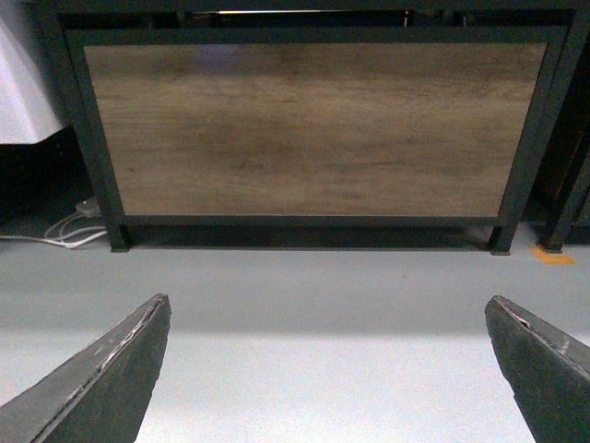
Q: In this picture, how far from the camera is the spot at x=538, y=49? Roughly is fine. Use a full sentence.
A: From the viewpoint of this photo, the spot at x=538, y=49 is 75cm away.
Q: How far back from the lens is the spot at x=495, y=209? Roughly is fine. Use a full sentence.
A: The estimated depth of the spot at x=495, y=209 from the camera is 95cm.
Q: Camera-to-spot at x=447, y=166 range? Roughly is fine. Use a full sentence.
A: Looking through the camera, the spot at x=447, y=166 is about 89cm away.
